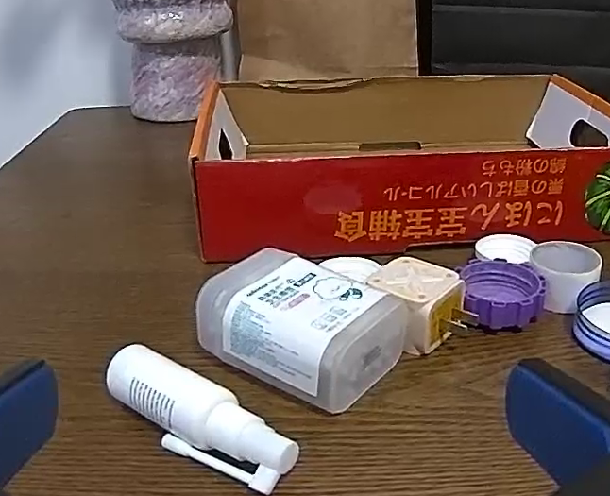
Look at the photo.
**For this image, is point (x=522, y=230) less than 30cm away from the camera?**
No

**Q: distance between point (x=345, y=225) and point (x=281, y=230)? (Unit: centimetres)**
4.1cm

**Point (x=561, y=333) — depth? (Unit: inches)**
14.7in

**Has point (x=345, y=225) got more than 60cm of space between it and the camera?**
No

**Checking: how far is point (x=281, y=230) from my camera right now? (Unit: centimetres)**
45.2cm

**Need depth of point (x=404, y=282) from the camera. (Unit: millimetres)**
366mm

